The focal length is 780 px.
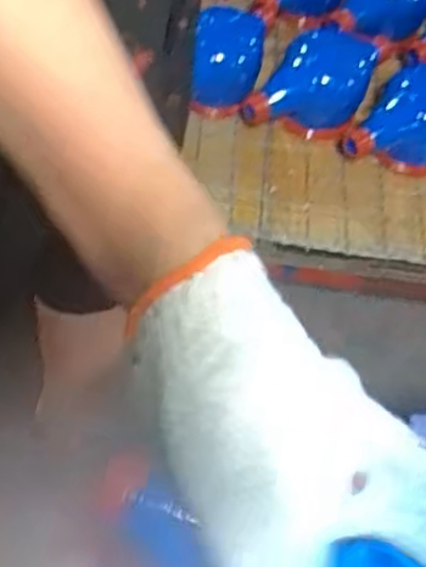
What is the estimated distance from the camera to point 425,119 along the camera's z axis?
2.287 ft

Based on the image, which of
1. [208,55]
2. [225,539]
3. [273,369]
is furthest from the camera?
[208,55]

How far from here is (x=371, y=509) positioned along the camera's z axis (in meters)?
0.23

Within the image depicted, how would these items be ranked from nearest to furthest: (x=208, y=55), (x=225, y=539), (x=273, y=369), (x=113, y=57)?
(x=225, y=539)
(x=273, y=369)
(x=113, y=57)
(x=208, y=55)

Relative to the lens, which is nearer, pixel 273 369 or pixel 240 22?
pixel 273 369

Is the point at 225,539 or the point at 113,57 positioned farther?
the point at 113,57

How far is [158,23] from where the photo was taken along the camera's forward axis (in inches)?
15.81

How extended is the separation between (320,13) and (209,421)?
2.211 feet

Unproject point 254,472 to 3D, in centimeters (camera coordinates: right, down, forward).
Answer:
(1.1, 5.1, 21.2)

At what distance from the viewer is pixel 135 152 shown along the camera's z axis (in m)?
0.26

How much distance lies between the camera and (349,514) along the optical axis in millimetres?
221

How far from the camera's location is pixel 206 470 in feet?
0.72

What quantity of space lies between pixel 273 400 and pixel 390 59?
63.1cm

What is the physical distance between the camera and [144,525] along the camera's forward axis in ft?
0.91

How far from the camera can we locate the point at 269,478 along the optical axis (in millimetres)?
211

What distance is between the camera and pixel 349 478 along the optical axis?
8.83 inches

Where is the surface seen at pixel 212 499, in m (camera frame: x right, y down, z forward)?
(0.000, 0.059, 0.216)

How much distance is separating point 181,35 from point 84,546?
439mm

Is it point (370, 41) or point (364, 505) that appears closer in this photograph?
point (364, 505)

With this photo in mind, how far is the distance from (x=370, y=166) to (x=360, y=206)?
0.144ft

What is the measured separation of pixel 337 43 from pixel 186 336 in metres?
0.54

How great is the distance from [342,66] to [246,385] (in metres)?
0.54

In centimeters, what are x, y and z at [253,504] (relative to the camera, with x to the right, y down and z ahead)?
(1.1, 5.8, 21.0)
